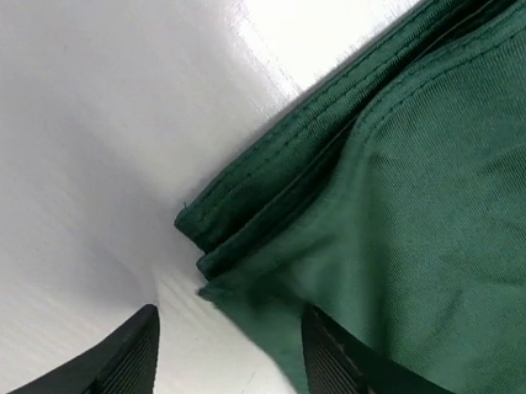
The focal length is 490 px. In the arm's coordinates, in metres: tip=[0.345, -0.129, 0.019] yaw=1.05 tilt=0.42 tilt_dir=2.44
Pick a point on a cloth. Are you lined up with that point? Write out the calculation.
Cloth: at (440, 201)
Going straight down, the gripper lands at: (227, 305)
Gap right in the picture ~ 0.064 m
Gap up in the picture ~ 0.035 m
Picture right, in the arm's axes = (cos(yaw), sin(yaw)) = (cos(1.05), sin(1.05)) = (0.498, 0.867)
Picture up, in the arm's axes = (-sin(yaw), cos(yaw)) = (-0.867, 0.498)
Move = gap right * picture right + gap up * picture up = 0.064 * (0.498, 0.867) + 0.035 * (-0.867, 0.498) = (0.002, 0.073) m
Goal = tip + move = (0.345, -0.129) + (0.002, 0.073) = (0.347, -0.056) m
Distance to move = sqrt(0.002**2 + 0.073**2) = 0.073 m
Lined up (within 0.02 m)? 0.073 >= 0.02, so no
